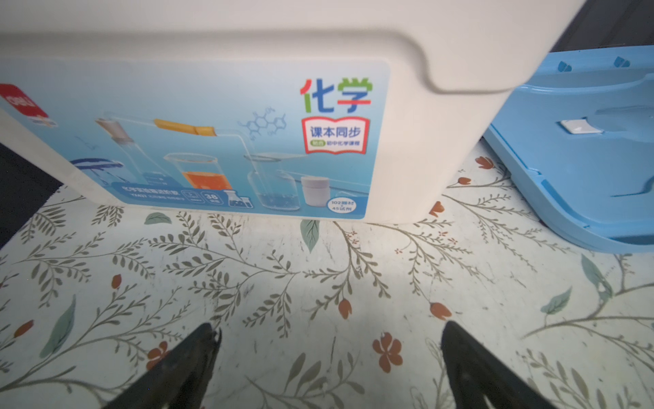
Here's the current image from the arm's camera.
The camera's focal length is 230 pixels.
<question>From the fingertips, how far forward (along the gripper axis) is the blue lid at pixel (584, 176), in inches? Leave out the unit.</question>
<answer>4.4</answer>
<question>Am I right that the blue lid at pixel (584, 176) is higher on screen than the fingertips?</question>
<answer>Yes</answer>
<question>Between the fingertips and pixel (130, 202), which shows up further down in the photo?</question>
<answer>The fingertips</answer>
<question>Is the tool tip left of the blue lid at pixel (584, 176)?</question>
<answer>Yes</answer>
